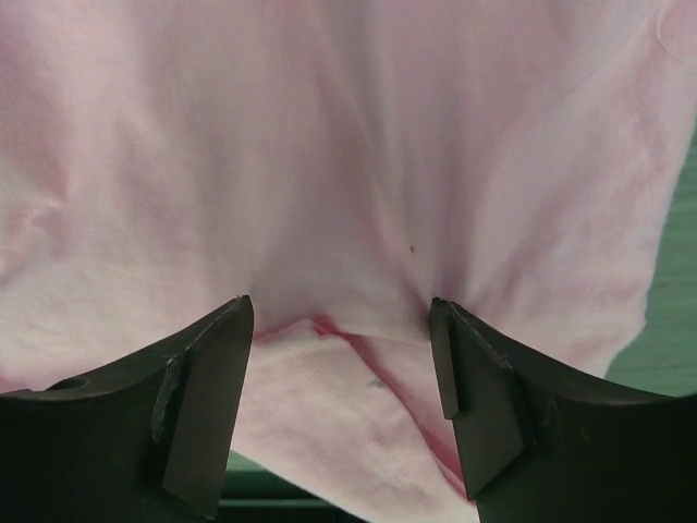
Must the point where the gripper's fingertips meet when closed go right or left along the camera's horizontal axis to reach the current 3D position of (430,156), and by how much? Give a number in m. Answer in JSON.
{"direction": "right", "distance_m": 0.028}

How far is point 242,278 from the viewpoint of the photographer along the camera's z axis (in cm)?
15.1

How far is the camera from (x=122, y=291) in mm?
155

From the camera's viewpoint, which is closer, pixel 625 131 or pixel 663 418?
pixel 663 418

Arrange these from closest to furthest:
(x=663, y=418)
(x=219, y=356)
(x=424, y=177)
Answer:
(x=663, y=418)
(x=219, y=356)
(x=424, y=177)

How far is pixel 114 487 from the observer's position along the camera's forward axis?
68 millimetres

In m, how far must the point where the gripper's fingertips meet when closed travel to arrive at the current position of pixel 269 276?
0.028

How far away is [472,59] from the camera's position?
121 mm

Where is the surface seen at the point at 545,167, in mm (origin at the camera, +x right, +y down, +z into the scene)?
(60, -29, 131)

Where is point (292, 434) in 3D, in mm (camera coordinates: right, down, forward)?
(-23, 70, 172)

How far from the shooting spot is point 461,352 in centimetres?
11.9

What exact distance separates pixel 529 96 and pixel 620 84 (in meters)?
0.025

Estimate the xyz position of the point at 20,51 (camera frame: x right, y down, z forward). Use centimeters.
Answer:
(-10.1, -6.4, 12.9)

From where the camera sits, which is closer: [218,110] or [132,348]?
[218,110]

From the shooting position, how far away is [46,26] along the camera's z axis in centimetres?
12.6

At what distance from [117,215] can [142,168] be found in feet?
0.062

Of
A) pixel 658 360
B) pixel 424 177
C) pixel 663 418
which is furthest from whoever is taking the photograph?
pixel 658 360

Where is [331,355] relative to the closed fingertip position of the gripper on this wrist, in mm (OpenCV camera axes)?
(-4, 17, 7)

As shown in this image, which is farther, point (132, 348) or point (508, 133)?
point (132, 348)

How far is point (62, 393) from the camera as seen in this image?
65 mm

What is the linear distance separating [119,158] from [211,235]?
38 mm

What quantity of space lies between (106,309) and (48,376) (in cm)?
4.4

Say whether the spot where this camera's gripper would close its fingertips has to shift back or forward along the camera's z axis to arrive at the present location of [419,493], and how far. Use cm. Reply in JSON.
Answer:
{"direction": "forward", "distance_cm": 2.5}

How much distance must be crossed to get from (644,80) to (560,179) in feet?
0.110

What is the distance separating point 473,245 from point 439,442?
83 mm

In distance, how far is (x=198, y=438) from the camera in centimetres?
9.9

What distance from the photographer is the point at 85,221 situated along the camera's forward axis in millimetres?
146
